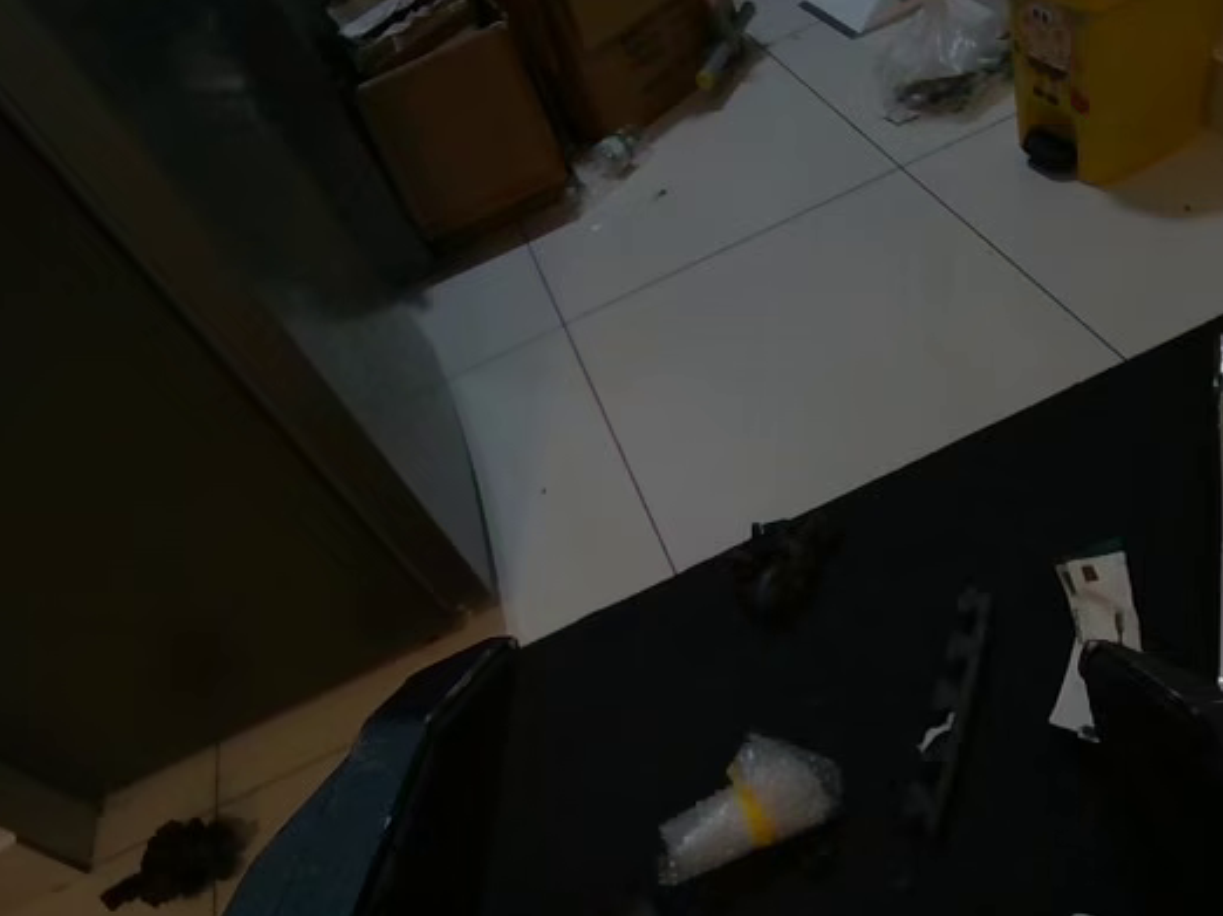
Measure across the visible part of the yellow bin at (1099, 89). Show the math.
Physical size ≈ 19.3 cm
Edges: (1015, 89), (1205, 89)
Size in the image = 1205 - 1015 = 190 px
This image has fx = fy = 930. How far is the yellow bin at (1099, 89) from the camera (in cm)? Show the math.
Distance from the camera = focal length × physical size / size in the image = 930 × 19.3 / 190 = 94.5 cm
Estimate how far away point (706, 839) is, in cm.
61.6
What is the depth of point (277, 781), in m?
0.828
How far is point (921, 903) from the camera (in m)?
0.598
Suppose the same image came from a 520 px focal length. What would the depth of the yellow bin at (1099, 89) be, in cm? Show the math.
Distance from the camera = focal length × physical size / size in the image = 520 × 19.3 / 190 = 52.8 cm
